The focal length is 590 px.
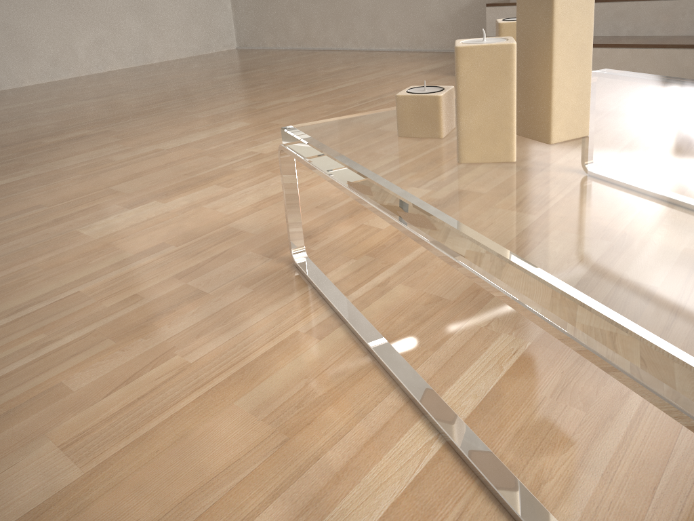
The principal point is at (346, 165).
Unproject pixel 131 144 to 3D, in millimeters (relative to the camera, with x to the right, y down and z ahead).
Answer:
(-718, -69, 1974)

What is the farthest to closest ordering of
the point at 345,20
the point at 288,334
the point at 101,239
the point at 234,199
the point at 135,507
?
the point at 345,20 → the point at 234,199 → the point at 101,239 → the point at 288,334 → the point at 135,507

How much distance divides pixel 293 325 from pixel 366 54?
3.05 metres

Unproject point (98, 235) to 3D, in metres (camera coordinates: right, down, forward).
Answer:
(-0.52, 0.15, 1.24)

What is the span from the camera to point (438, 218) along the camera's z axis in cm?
55

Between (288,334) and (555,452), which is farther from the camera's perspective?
(288,334)

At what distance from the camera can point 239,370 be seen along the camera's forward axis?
2.50 feet

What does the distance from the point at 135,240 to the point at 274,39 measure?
349 cm

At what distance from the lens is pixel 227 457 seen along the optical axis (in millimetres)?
623

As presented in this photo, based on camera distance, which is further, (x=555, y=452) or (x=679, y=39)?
(x=679, y=39)

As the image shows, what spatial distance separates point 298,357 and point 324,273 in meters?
0.23

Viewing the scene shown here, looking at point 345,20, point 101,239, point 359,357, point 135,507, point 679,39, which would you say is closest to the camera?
point 135,507

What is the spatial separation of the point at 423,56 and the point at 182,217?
2.41 metres

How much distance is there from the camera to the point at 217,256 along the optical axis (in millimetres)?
1096

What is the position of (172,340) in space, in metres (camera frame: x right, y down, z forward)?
(-0.25, 0.25, 0.84)

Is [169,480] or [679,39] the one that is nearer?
[169,480]

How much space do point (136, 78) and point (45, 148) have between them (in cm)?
162

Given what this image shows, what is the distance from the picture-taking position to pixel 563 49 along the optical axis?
0.71 metres

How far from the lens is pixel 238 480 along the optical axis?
1.94 ft

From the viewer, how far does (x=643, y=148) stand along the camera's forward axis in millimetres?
695

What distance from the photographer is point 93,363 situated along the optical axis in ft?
2.63

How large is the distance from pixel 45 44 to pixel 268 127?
93.8 inches

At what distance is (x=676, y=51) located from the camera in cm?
210
